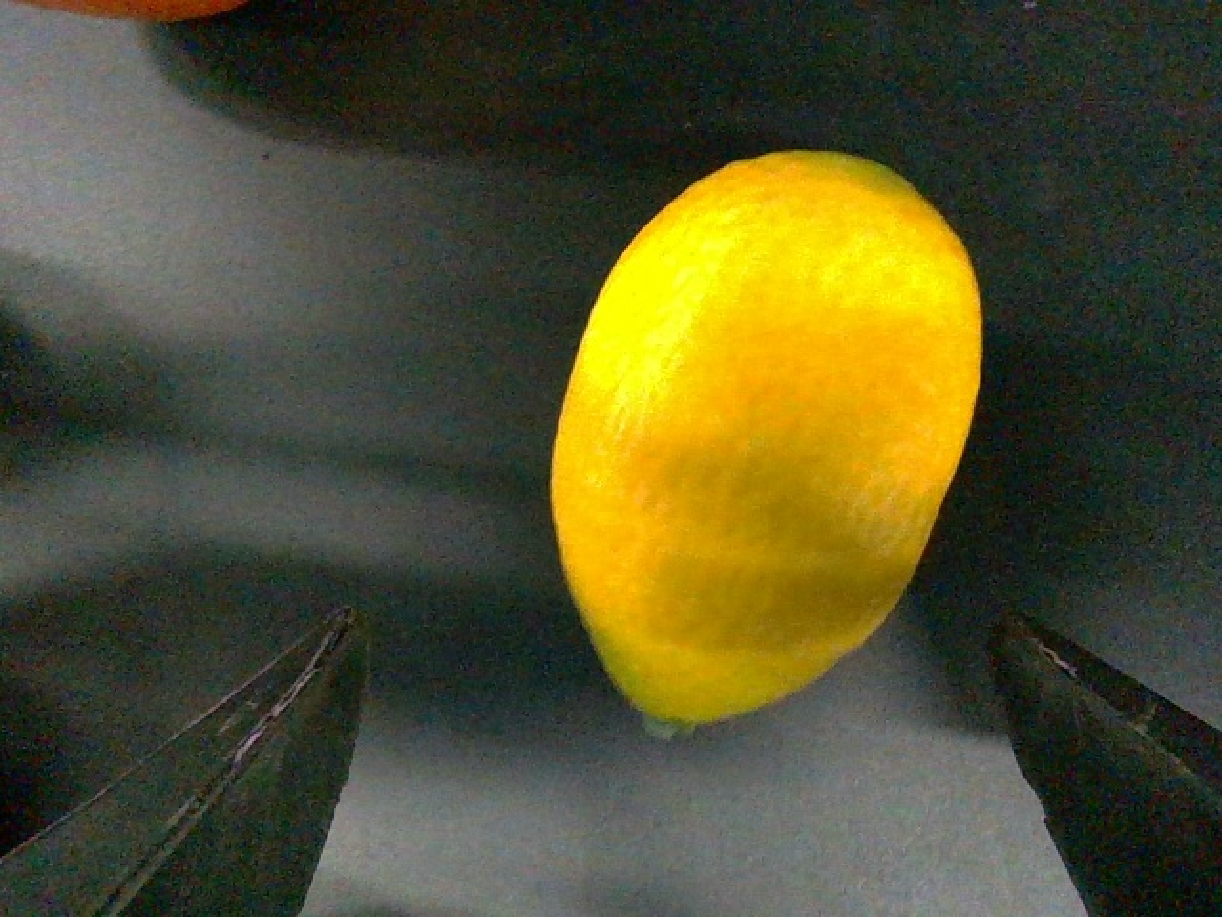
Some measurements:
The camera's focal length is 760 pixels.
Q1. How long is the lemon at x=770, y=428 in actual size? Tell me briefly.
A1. The overall length of the lemon at x=770, y=428 works out to 7.8 cm.

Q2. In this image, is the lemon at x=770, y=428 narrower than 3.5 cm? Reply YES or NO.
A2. NO

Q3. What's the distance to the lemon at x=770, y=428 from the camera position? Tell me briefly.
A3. From the viewpoint of this photo, the lemon at x=770, y=428 is 8.7 cm away.

